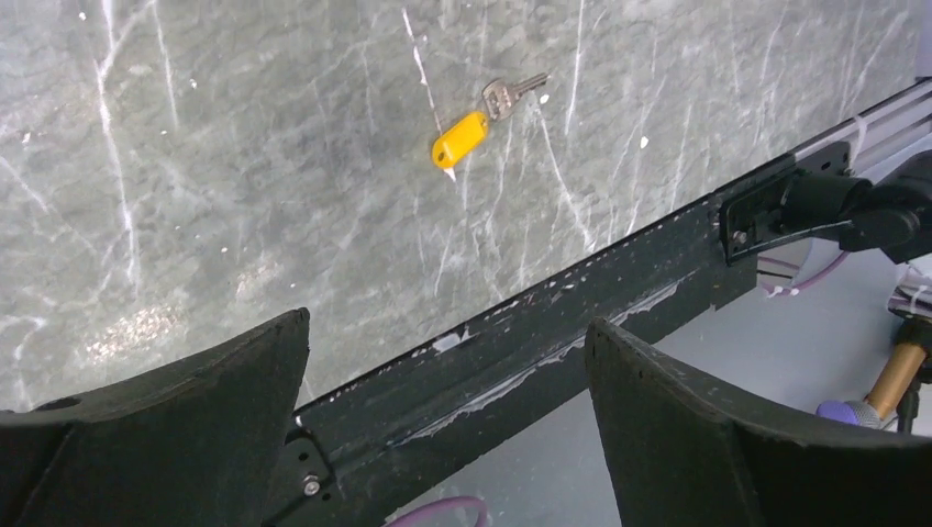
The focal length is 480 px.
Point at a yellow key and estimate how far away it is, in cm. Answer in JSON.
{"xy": [464, 136], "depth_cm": 31.2}
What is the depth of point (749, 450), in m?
0.063
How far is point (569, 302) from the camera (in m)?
0.402
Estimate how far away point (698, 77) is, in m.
0.401
